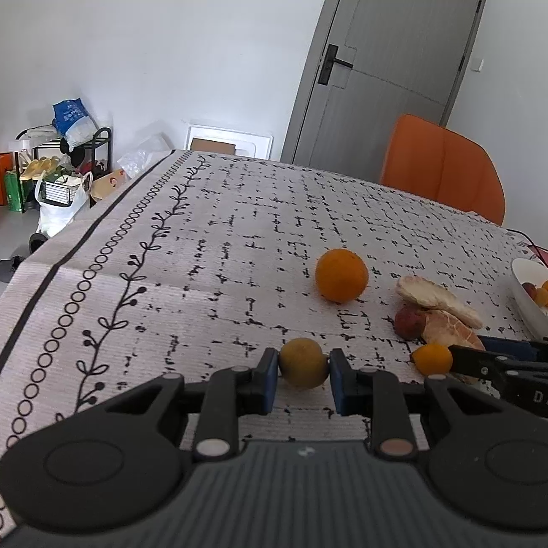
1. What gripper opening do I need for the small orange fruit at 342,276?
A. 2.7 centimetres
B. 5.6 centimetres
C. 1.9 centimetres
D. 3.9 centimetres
D.
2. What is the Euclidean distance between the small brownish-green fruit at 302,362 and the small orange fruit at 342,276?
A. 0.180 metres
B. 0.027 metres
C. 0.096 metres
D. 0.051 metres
C.
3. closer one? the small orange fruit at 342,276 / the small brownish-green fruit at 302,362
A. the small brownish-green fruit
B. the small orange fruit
A.
